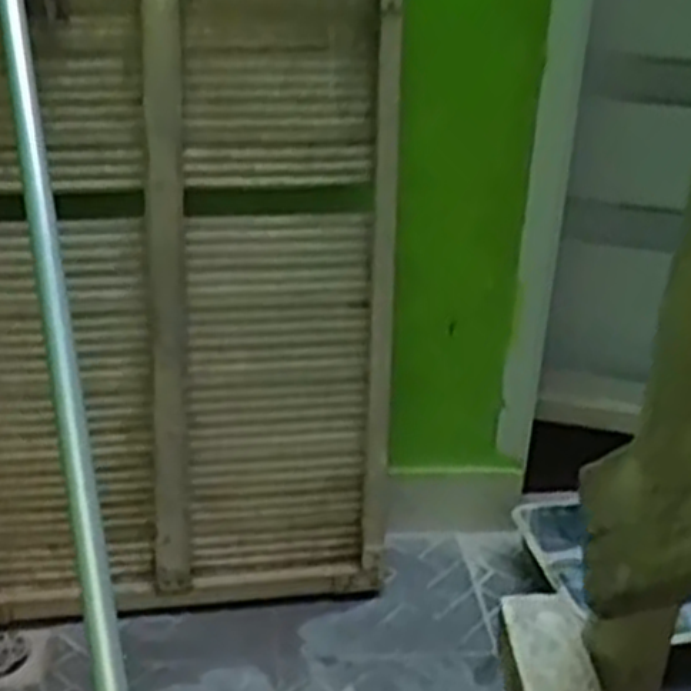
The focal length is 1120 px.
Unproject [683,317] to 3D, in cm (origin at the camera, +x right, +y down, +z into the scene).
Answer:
(20.6, -1.7, 68.5)

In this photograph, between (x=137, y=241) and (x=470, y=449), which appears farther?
(x=470, y=449)

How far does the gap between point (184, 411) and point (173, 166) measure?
28.0cm

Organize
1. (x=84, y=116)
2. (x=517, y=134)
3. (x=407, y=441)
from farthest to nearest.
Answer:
1. (x=407, y=441)
2. (x=517, y=134)
3. (x=84, y=116)

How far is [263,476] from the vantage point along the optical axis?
1.28m

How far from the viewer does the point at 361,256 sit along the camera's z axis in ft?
4.01

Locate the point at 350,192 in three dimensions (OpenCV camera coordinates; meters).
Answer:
(0.005, -0.165, 1.201)

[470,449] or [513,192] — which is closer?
[513,192]

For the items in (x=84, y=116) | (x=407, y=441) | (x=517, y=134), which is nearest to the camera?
(x=84, y=116)

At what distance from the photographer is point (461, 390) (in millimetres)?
1430

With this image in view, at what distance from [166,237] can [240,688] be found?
47.8 cm

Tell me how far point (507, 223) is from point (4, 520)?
66.7cm

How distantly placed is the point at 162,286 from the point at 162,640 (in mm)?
397

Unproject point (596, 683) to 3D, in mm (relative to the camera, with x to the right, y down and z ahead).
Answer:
(179, 242, 810)

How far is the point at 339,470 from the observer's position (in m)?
1.29

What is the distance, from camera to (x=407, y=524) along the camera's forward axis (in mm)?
1436

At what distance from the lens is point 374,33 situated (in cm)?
115.4

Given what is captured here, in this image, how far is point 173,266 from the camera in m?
1.17

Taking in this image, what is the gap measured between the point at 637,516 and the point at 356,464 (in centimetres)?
64.6

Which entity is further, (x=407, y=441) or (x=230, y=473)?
(x=407, y=441)

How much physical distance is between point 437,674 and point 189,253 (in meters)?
0.52

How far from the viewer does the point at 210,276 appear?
1.21m

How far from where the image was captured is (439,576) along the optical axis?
1394 mm
